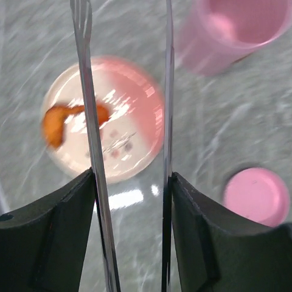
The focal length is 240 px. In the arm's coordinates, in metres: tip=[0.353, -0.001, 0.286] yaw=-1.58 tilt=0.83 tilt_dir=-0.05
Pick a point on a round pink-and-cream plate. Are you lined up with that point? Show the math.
Round pink-and-cream plate: pixel (130, 152)
Spot straight below the gripper: (133, 150)
Offset right in the picture ≈ -0.004 m
Offset up in the picture ≈ -0.003 m
Picture right, in the arm's axes = (cos(yaw), sin(yaw)) = (cos(-1.58), sin(-1.58)) = (-0.009, -1.000)
Picture up, in the arm's axes = (-sin(yaw), cos(yaw)) = (1.000, -0.009)
Move = offset right × picture right + offset up × picture up = -0.004 × (-0.009, -1.000) + (-0.003) × (1.000, -0.009) = (-0.003, 0.004) m
Target = tip + move = (0.353, -0.001) + (-0.003, 0.004) = (0.350, 0.003) m
Distance to move = √((-0.003)² + 0.004²) = 0.005 m
Lined up (within 0.02 m)? 0.005 < 0.02, so yes
